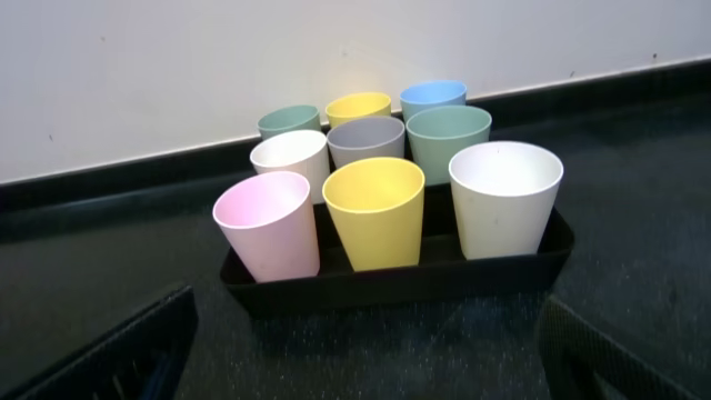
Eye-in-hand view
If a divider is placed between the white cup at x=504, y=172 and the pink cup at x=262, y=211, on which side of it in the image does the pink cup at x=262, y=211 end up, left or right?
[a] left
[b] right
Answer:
[a]
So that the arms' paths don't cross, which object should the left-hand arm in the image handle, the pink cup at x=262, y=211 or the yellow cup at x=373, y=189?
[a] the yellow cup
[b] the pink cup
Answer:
[b]
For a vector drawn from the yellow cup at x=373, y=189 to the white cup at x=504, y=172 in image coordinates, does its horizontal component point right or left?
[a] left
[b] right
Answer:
[b]
